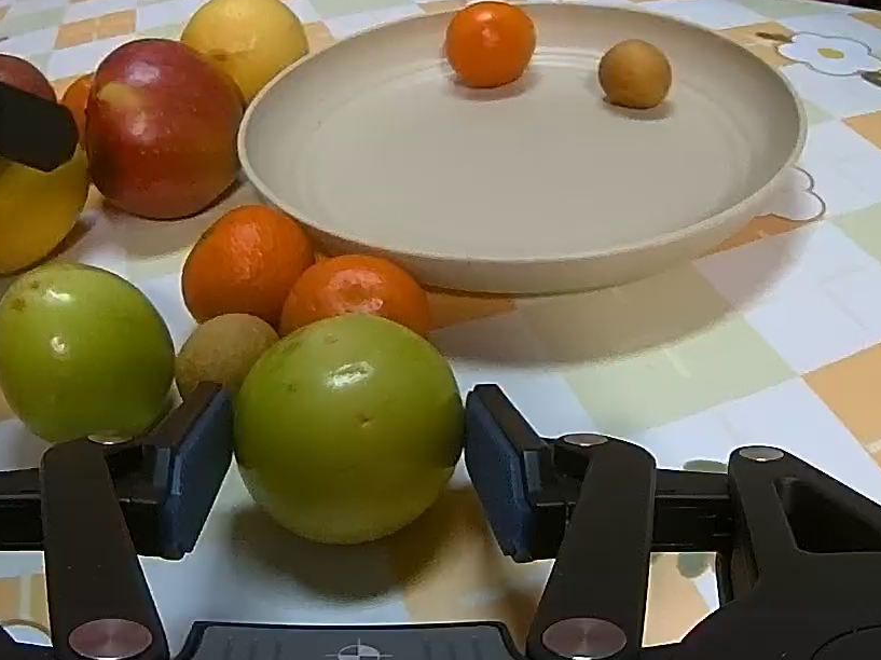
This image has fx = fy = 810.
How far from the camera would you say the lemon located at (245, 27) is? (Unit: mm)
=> 316mm.
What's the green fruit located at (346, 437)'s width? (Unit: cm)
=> 4.0cm.
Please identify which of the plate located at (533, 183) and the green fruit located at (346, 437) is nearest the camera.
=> The green fruit.
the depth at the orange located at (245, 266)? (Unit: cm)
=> 20.8cm.
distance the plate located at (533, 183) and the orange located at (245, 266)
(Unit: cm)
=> 11.0cm.
